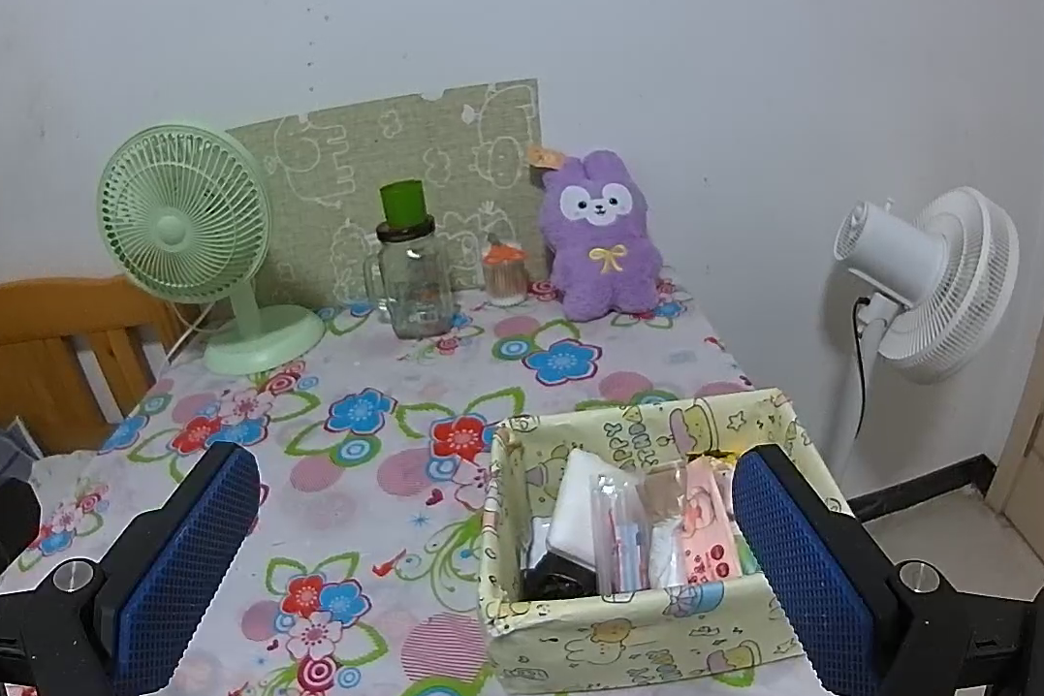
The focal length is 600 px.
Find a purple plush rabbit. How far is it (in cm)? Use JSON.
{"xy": [593, 205], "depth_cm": 72.2}
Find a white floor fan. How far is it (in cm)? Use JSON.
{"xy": [943, 270], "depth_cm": 63.5}
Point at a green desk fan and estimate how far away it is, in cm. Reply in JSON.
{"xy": [184, 201], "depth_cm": 56.9}
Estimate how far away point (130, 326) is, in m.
0.845
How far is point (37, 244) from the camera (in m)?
0.809
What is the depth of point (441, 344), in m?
0.708
